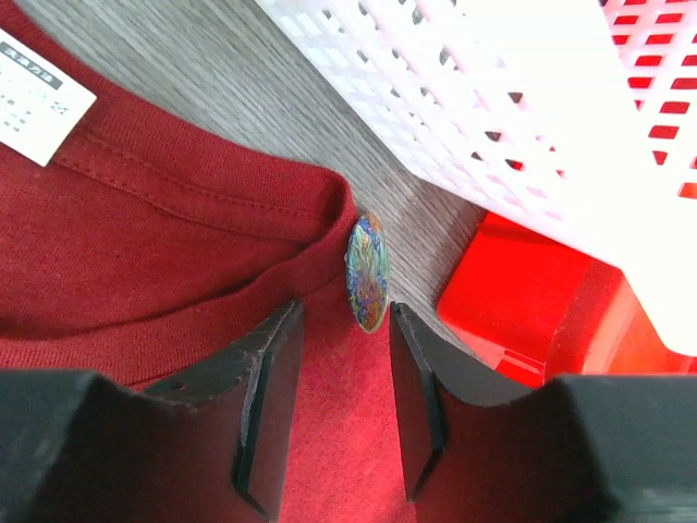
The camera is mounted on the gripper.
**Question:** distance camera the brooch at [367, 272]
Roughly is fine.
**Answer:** Somewhere near 0.15 m.

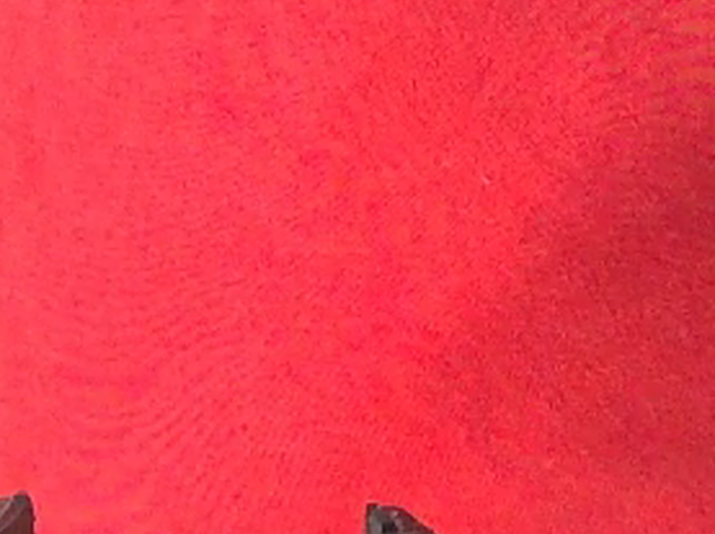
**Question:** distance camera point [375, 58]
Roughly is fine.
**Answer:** Somewhere near 0.23 m.

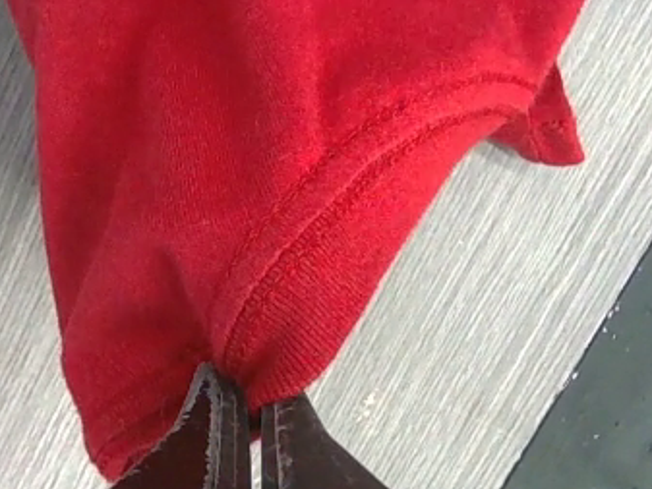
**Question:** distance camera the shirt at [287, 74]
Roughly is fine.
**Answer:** Somewhere near 0.16 m.

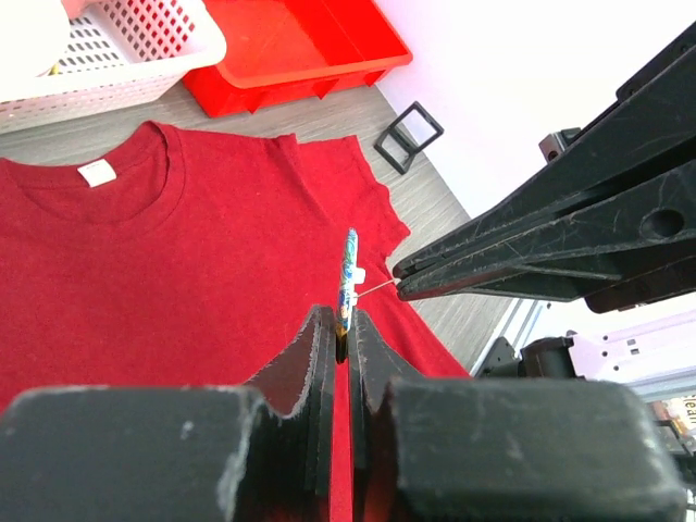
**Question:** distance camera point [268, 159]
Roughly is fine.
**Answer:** Somewhere near 0.54 m.

